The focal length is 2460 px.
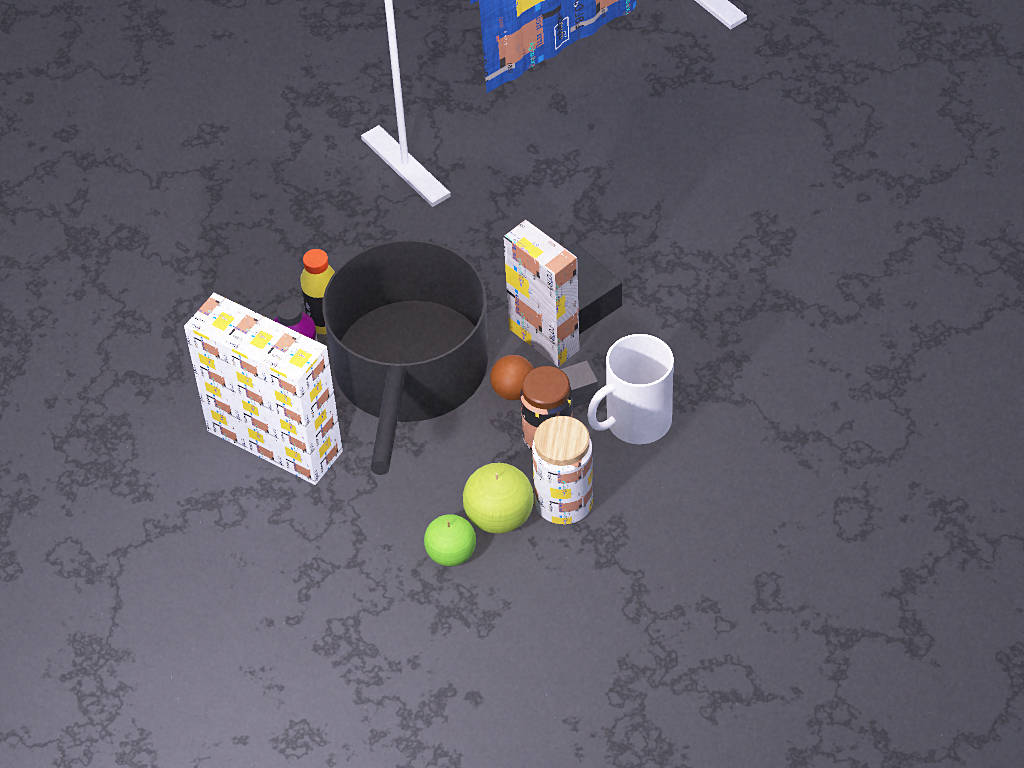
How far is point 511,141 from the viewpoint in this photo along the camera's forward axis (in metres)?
3.31

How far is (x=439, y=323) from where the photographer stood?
3109 mm

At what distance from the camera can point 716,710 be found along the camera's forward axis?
2755 mm

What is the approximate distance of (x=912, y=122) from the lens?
329.9 cm

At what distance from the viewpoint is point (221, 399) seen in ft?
9.65

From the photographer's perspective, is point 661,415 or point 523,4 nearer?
point 661,415

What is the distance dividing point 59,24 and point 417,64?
51.9 cm

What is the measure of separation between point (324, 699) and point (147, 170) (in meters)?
0.87

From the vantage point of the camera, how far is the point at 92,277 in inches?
125.33

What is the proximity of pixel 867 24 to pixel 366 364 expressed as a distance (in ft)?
3.11

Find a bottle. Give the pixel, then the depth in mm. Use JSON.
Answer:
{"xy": [315, 285], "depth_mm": 3040}

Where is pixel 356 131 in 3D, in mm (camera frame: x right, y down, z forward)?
(-210, -342, 3327)

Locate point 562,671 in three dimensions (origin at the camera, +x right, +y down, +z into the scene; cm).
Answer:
(5.7, 32.7, 279.3)

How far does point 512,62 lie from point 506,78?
0.089ft

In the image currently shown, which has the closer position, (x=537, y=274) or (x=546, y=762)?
(x=546, y=762)

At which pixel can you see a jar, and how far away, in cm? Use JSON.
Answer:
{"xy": [543, 399], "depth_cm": 290.0}

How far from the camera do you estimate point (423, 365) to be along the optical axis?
2.93 meters

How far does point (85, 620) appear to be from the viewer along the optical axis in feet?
9.38
